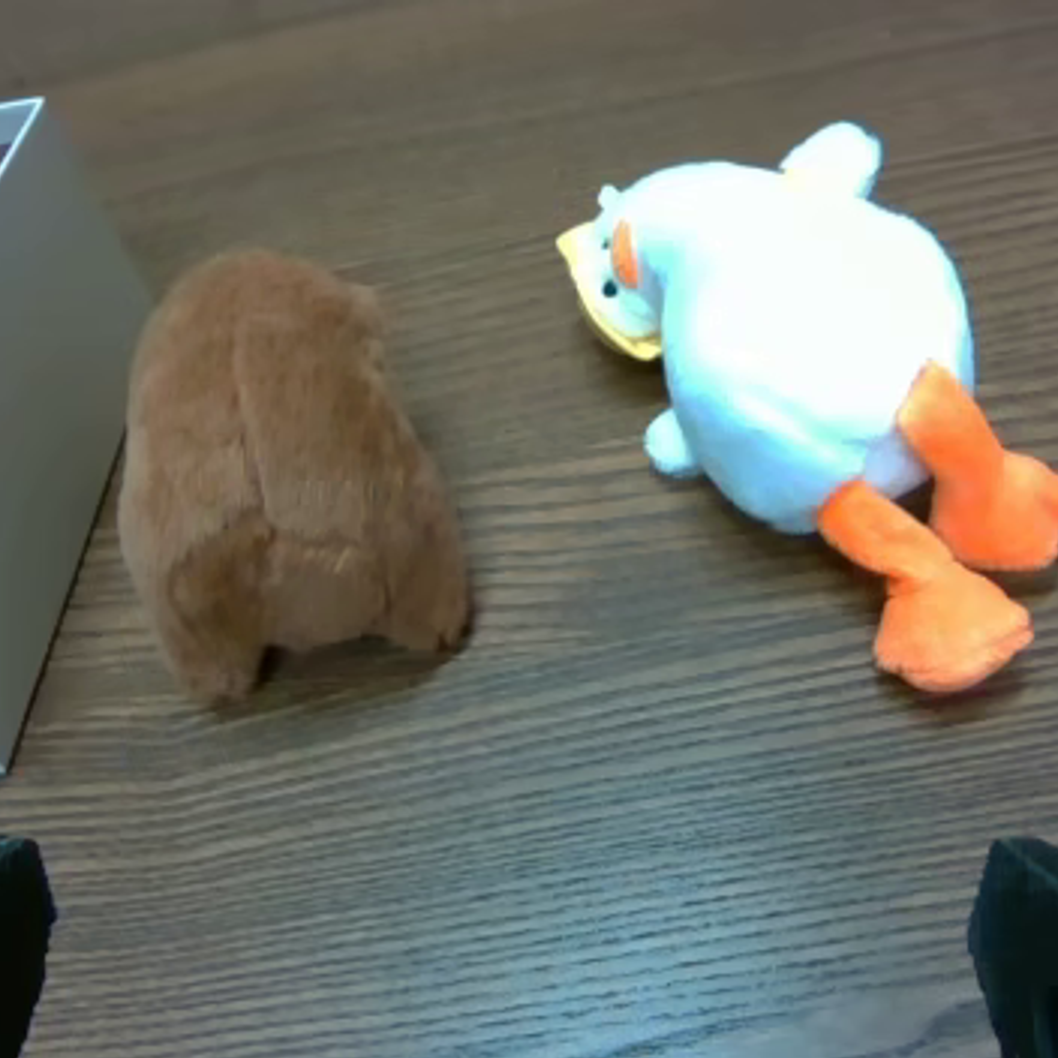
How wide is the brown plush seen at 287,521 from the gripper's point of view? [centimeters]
That'd be about 6.9 cm.
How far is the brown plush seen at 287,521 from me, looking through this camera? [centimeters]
That's 21.3 cm.
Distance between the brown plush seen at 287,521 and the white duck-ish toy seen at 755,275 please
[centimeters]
About 12.5 cm, straight-line.
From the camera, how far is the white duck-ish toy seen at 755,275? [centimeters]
23.4 cm.
